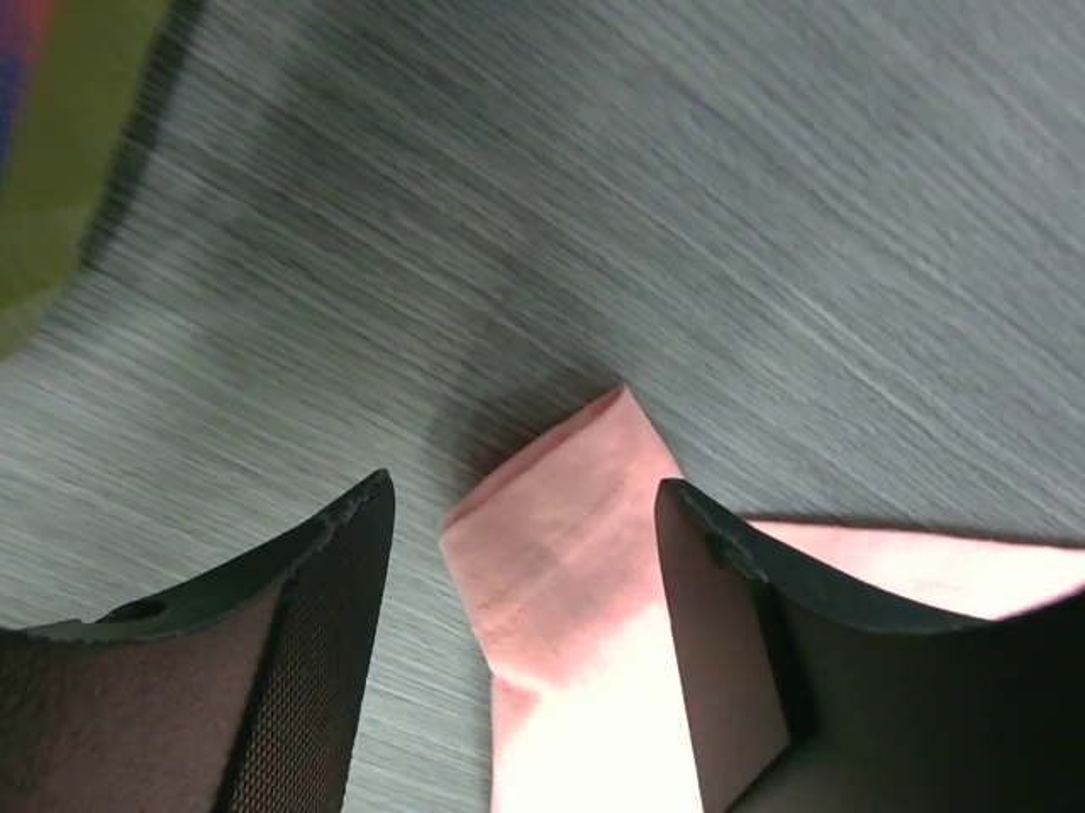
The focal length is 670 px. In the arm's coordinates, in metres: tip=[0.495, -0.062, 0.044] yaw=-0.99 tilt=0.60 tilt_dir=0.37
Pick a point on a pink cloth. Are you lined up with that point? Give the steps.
Pink cloth: pixel (551, 554)
Where the gripper would land if lowered straight down: (521, 469)
Gap right in the picture ≈ 0.006 m
Gap up in the picture ≈ -0.020 m
Picture right, in the arm's axes = (cos(yaw), sin(yaw)) = (cos(-0.99), sin(-0.99)) = (0.549, -0.836)
Picture up, in the arm's axes = (-sin(yaw), cos(yaw)) = (0.836, 0.549)
Move = gap right * picture right + gap up * picture up = 0.006 * (0.549, -0.836) + (-0.020) * (0.836, 0.549) = (-0.013, -0.016) m
Goal = tip + move = (0.495, -0.062) + (-0.013, -0.016) = (0.482, -0.078) m
Length of the move = sqrt((-0.013)^2 + (-0.016)^2) = 0.021 m
Lined up (within 0.02 m)? 0.021 >= 0.02, so no
